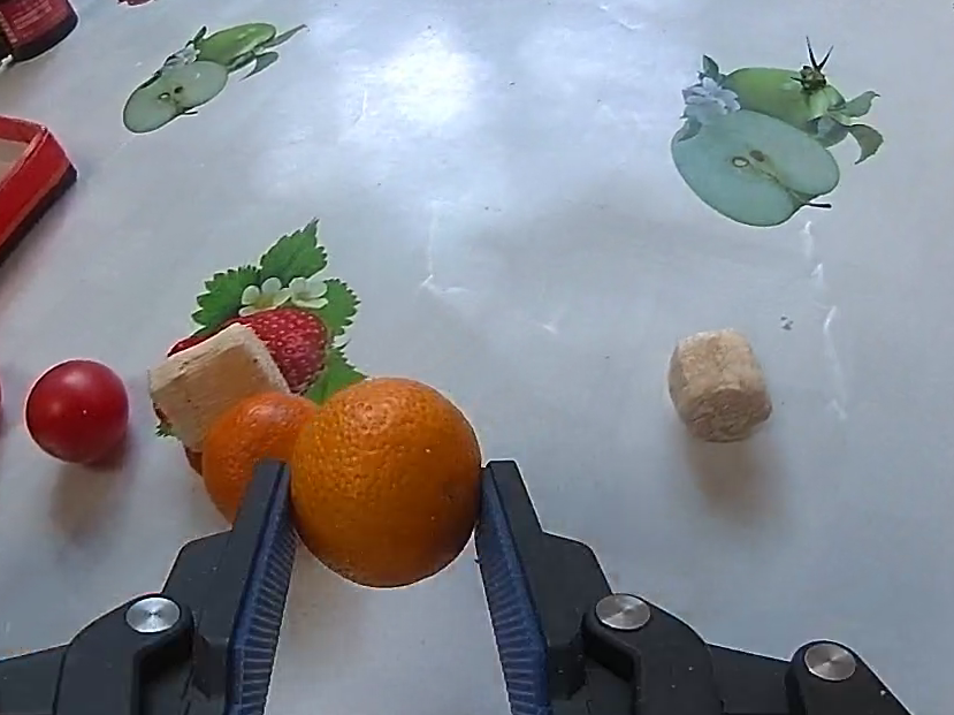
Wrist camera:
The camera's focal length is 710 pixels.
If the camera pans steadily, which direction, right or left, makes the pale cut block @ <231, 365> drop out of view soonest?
Right.
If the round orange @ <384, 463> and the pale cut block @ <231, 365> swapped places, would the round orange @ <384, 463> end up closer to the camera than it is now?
No.
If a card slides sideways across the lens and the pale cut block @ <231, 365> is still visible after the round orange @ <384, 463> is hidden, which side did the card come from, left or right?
Right.
